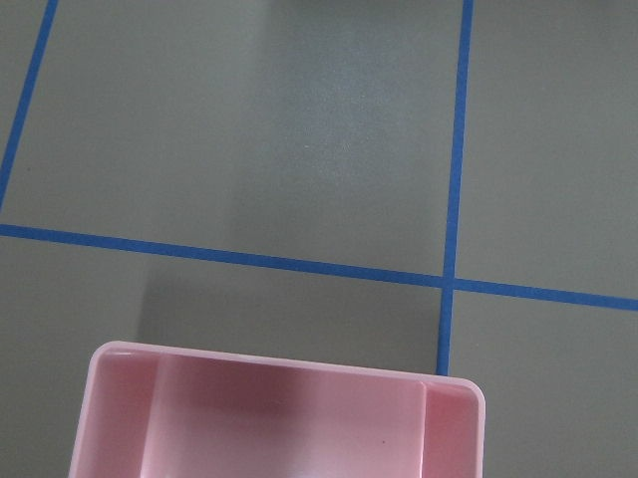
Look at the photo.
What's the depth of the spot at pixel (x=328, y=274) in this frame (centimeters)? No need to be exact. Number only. 40
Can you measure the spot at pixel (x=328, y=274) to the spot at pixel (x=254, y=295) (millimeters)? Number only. 66
